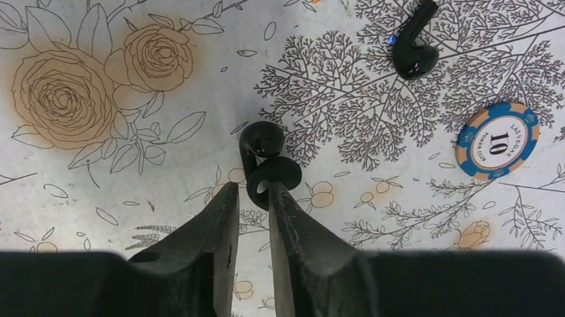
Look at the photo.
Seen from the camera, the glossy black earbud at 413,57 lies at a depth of 14 centimeters.
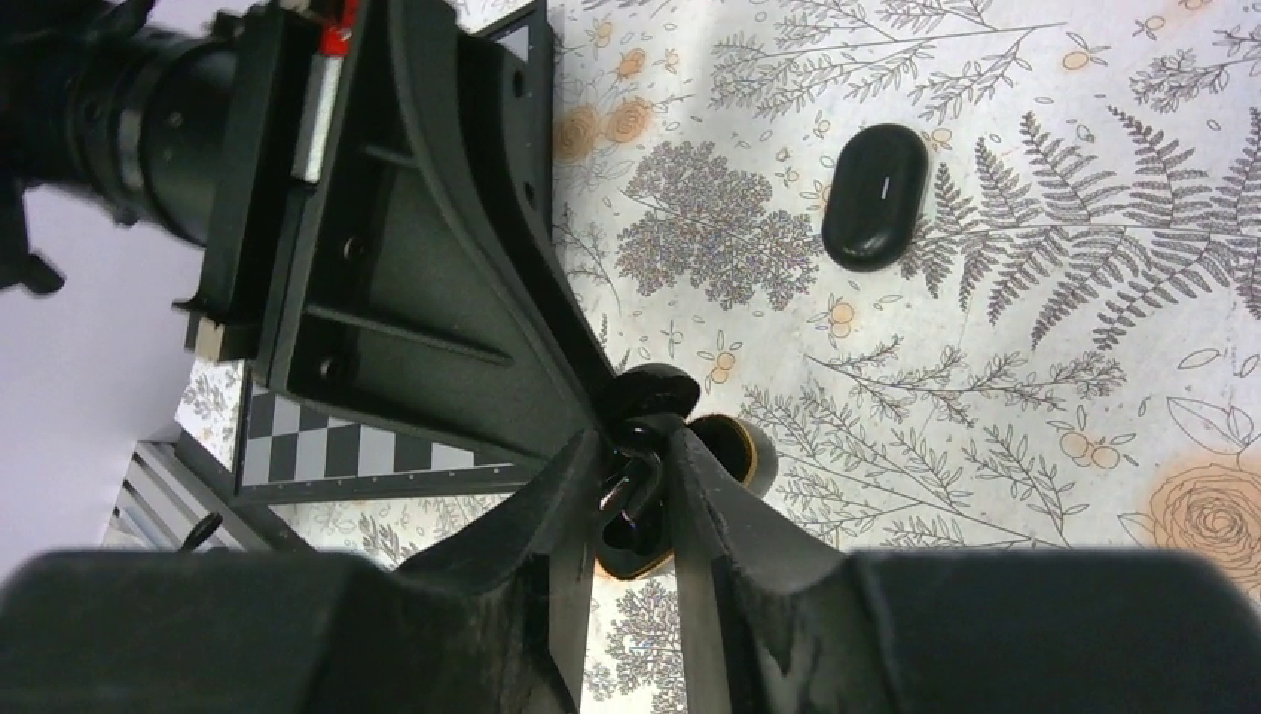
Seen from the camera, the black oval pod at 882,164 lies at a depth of 28 centimeters.
